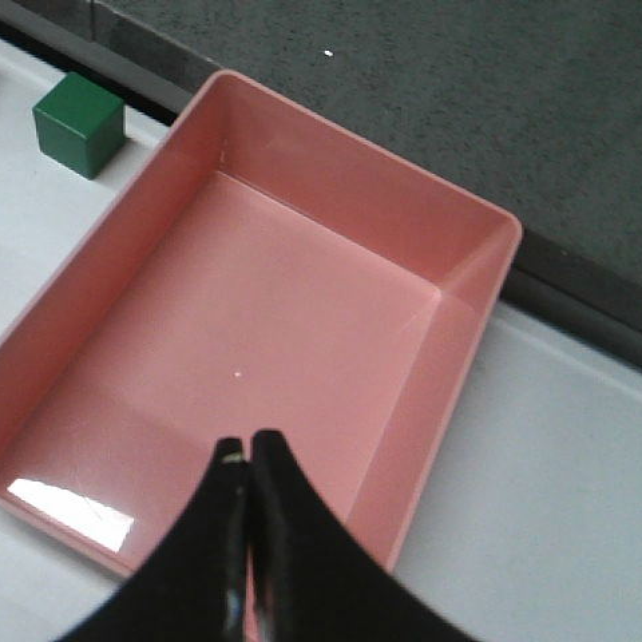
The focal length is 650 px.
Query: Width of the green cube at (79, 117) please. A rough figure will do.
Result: approx. 7 centimetres
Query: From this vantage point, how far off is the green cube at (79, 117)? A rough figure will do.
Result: approx. 48 centimetres
